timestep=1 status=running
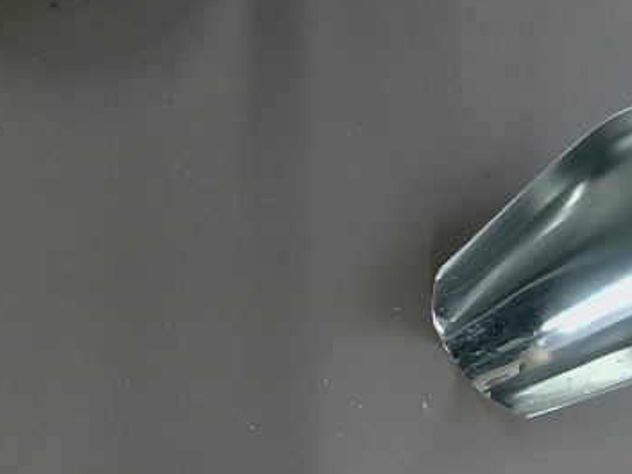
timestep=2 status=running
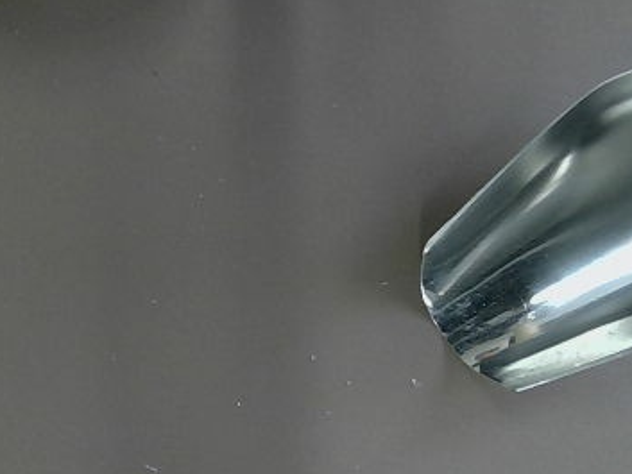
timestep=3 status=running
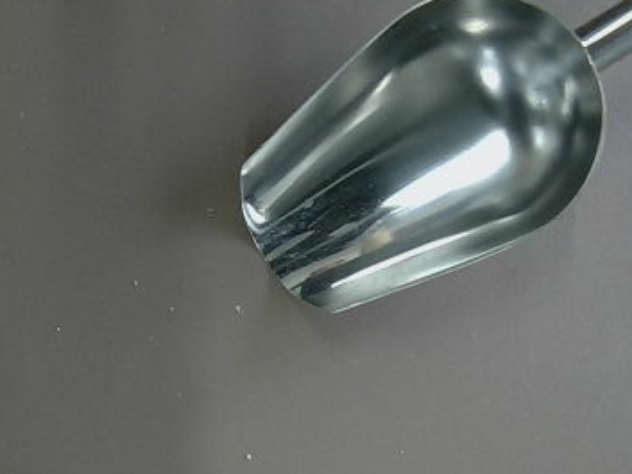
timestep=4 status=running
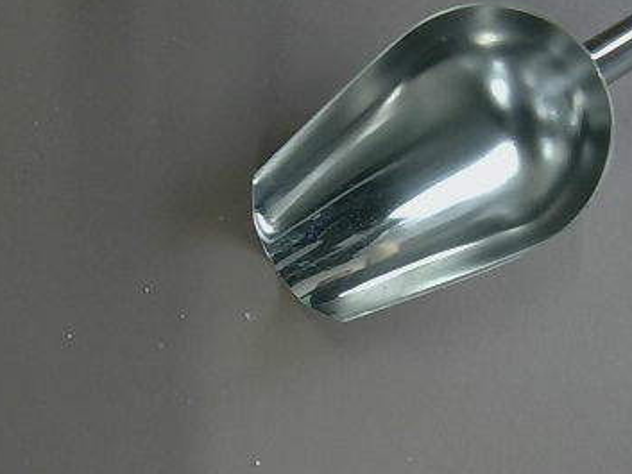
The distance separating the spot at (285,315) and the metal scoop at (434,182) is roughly 0.084 m.
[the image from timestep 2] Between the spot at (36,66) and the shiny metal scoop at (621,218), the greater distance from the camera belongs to the spot at (36,66).
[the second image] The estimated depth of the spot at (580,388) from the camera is 0.336 m.
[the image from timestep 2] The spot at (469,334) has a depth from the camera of 0.331 m.
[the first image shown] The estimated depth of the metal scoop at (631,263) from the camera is 0.314 m.
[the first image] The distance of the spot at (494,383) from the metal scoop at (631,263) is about 0.072 m.
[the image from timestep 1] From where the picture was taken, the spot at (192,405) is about 0.356 m away.
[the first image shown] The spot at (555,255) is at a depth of 0.319 m.
